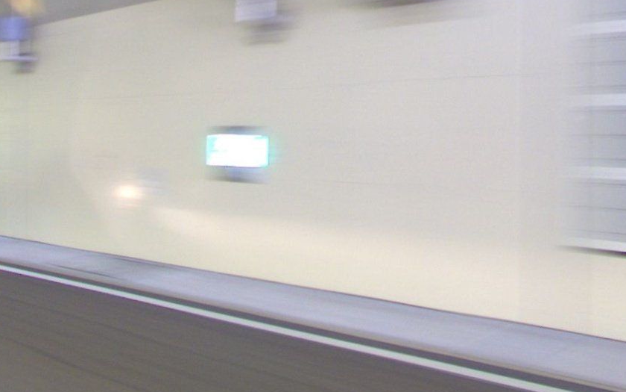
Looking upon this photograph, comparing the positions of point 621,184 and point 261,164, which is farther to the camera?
point 261,164

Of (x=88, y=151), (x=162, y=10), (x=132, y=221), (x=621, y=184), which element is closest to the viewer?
(x=621, y=184)

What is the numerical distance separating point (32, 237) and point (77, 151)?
5.27 feet

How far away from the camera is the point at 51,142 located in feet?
33.6

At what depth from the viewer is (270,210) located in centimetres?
750

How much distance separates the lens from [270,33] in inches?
289

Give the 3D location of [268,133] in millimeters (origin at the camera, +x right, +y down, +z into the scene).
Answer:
(-448, -614, 7450)

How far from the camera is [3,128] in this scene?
11189 millimetres

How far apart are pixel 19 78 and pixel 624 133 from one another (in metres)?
8.65

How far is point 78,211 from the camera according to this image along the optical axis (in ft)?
32.4

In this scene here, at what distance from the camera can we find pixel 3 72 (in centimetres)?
1109

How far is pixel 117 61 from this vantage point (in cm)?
910

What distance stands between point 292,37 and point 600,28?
2.97m

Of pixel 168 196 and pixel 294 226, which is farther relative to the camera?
pixel 168 196

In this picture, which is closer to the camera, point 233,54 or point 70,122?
point 233,54

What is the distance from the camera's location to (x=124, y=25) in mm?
8982

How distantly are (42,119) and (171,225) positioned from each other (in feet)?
10.3

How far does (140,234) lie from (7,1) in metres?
4.60

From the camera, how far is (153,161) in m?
8.72

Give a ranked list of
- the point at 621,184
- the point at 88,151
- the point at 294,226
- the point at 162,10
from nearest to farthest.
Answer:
1. the point at 621,184
2. the point at 294,226
3. the point at 162,10
4. the point at 88,151

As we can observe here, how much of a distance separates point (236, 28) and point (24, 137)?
15.3 ft

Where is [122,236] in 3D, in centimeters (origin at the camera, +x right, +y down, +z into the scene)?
(-234, 47, 920)

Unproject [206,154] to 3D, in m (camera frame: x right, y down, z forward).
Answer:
(-1.16, -0.44, 8.08)
